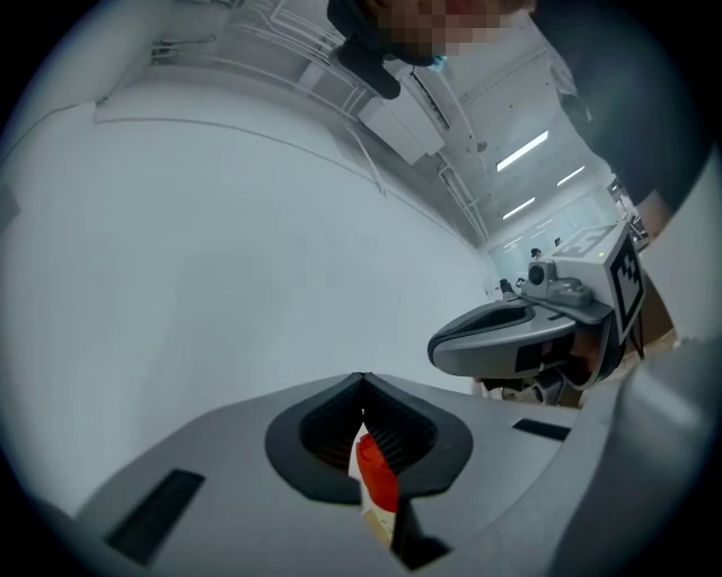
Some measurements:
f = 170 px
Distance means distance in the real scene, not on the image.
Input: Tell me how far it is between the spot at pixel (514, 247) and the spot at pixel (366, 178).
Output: Just about 631.0 centimeters.
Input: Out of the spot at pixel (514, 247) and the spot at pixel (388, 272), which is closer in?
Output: Looks like the spot at pixel (388, 272).
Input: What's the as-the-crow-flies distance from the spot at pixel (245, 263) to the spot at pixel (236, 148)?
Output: The distance is about 50.9 centimeters.
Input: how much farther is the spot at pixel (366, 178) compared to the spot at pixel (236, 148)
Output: About 60.8 centimeters.
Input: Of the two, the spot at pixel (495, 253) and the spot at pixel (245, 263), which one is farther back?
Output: That would be the spot at pixel (495, 253).
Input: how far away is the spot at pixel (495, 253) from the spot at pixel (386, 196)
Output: I get 606.6 centimeters.
